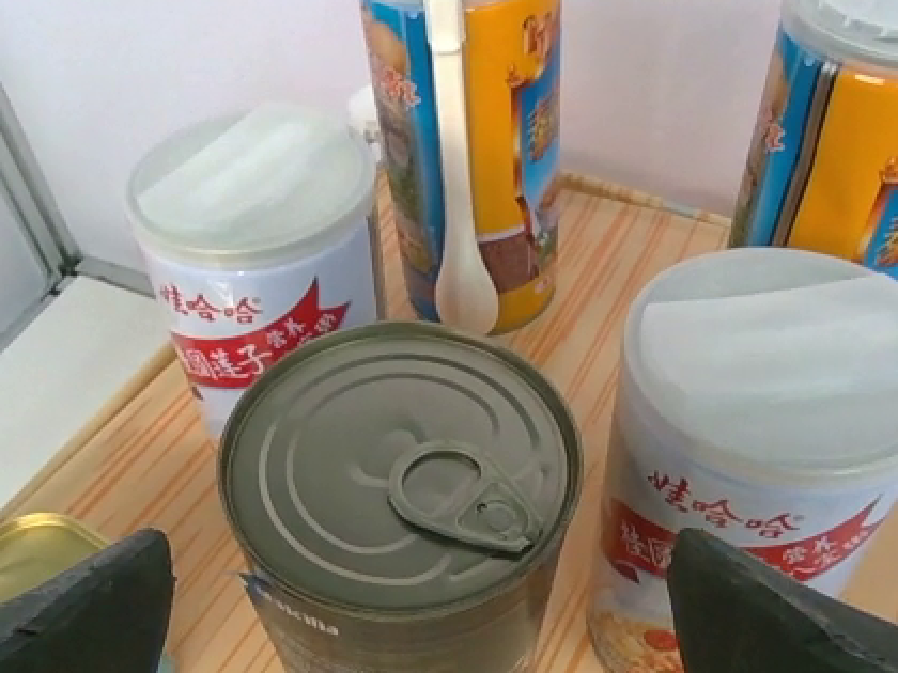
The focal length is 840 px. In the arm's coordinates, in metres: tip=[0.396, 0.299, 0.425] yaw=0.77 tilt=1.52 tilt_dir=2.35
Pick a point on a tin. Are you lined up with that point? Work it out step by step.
Tin: pixel (403, 460)
Where the gripper would land if it went straight down: (421, 570)
Error right in the image ≈ -0.004 m
Error up in the image ≈ 0.026 m
Image right, in the arm's axes = (cos(yaw), sin(yaw)) = (cos(0.77), sin(0.77)) = (0.718, 0.696)
Image up, in the arm's axes = (-sin(yaw), cos(yaw)) = (-0.696, 0.718)
Move = error right * image right + error up * image up = -0.004 * (0.718, 0.696) + 0.026 * (-0.696, 0.718) = (-0.021, 0.016) m
Target = tip + move = (0.396, 0.299) + (-0.021, 0.016) = (0.375, 0.315) m
Distance to move = sqrt((-0.021)^2 + 0.016^2) = 0.026 m
Lined up (within 0.02 m)? 0.026 >= 0.02, so no
